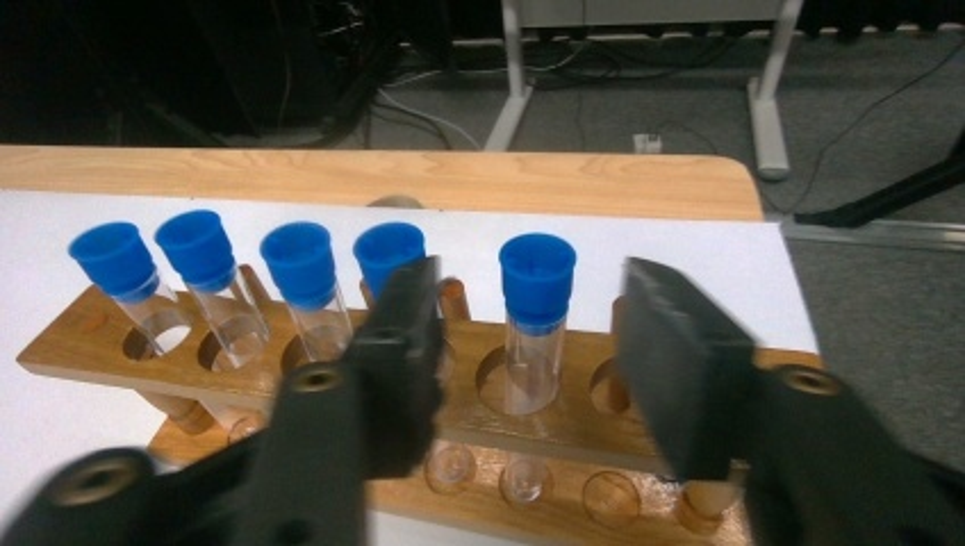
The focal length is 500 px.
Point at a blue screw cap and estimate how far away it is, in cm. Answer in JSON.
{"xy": [297, 244], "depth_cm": 12.2}
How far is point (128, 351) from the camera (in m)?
0.160
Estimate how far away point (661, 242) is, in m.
0.282
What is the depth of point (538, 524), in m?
0.174
